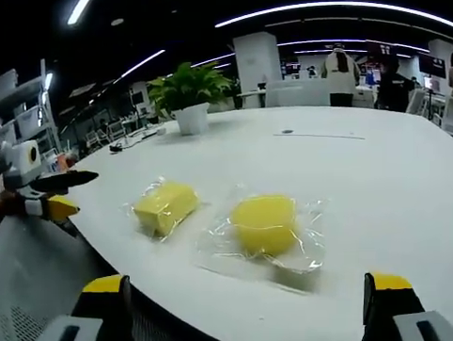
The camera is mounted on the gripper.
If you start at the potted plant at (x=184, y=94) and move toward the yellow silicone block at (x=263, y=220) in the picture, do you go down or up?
down
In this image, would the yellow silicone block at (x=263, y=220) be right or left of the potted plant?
right
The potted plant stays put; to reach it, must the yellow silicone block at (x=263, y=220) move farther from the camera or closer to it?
farther
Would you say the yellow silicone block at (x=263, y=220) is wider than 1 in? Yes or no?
yes
